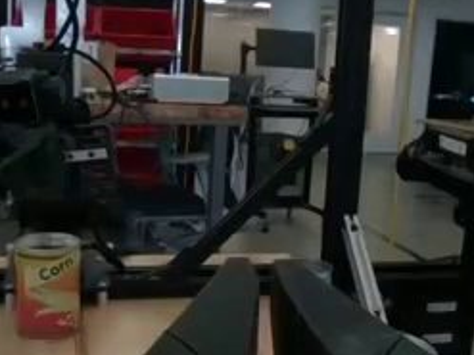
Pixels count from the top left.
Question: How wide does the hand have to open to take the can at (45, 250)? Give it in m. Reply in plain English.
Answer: The width of the can at (45, 250) is 0.067 meters.

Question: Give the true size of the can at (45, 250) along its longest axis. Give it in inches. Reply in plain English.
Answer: Based on the photo, the length of the can at (45, 250) is estimated at 4.3 inches.

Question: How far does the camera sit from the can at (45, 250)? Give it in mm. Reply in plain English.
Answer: The camera sees the can at (45, 250) at a depth of 629 millimeters.

